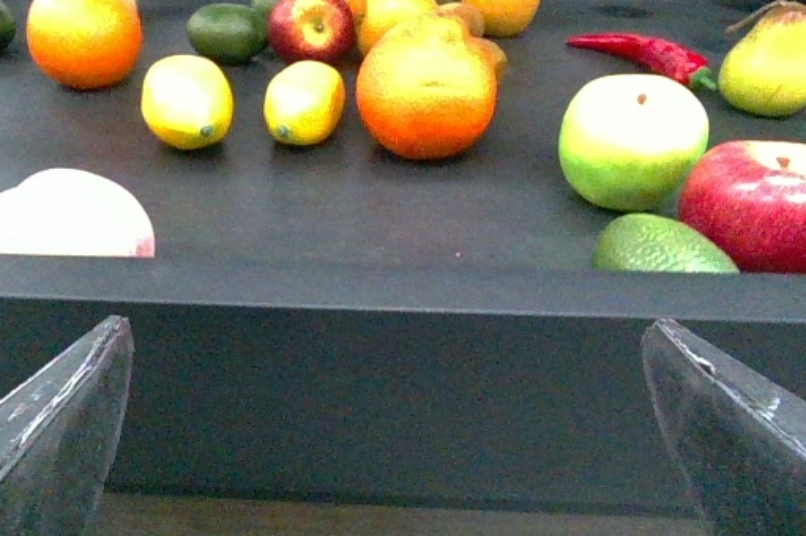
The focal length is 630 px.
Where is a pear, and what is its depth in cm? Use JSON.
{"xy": [773, 60], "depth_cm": 47.6}
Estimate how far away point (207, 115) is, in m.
0.429
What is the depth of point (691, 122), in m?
0.344
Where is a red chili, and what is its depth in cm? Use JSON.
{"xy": [638, 51], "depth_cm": 60.3}
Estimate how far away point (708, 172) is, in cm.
31.1
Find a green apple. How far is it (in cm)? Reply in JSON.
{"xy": [631, 139], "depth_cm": 34.0}
